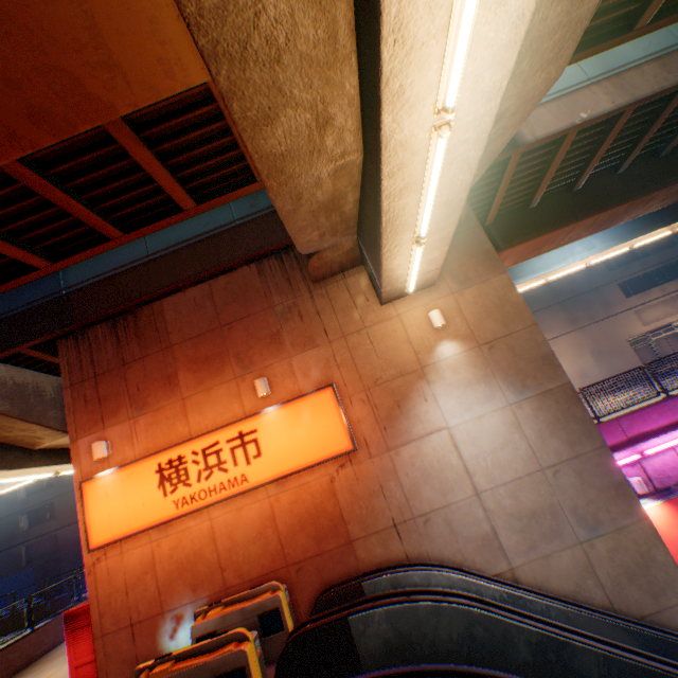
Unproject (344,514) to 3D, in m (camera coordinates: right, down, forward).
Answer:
(0.13, 3.98, 7.69)

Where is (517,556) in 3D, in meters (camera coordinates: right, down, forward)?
(3.73, 4.55, 7.09)

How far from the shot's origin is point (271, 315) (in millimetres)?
9188

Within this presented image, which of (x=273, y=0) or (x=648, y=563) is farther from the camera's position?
(x=648, y=563)

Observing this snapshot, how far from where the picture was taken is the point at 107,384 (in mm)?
9242

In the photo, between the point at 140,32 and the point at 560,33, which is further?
the point at 560,33

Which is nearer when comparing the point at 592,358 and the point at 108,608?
the point at 108,608

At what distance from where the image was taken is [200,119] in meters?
6.11

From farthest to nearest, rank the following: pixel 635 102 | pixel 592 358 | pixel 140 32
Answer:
pixel 592 358 → pixel 635 102 → pixel 140 32

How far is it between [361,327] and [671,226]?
19.9 metres

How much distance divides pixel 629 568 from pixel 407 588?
16.4ft

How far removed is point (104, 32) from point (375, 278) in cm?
582

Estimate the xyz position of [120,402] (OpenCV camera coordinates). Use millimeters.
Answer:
(-5848, 1685, 9062)

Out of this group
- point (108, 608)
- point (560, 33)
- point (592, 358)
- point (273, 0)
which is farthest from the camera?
point (592, 358)

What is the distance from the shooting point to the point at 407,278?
25.2 feet

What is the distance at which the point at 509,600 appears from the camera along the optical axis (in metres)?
6.50

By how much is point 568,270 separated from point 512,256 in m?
7.79

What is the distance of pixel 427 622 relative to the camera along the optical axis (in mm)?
4945

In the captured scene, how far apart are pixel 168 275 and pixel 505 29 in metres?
9.54

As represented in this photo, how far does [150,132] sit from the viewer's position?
5875 mm

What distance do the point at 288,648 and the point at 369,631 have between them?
124cm

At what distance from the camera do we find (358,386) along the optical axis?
27.6 feet

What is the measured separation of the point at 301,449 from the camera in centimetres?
799
